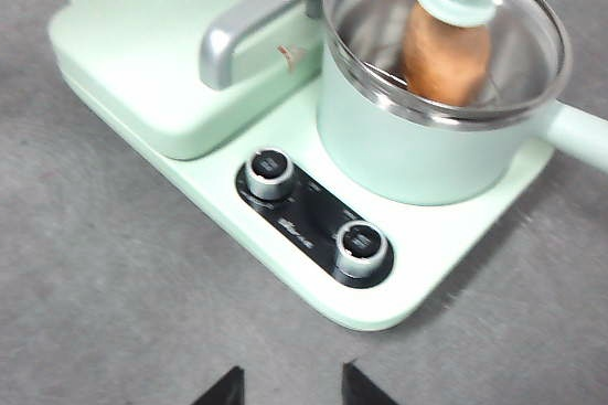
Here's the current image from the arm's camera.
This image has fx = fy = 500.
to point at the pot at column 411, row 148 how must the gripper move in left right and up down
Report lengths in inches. right: 2.9 inches; up: 1.0 inches
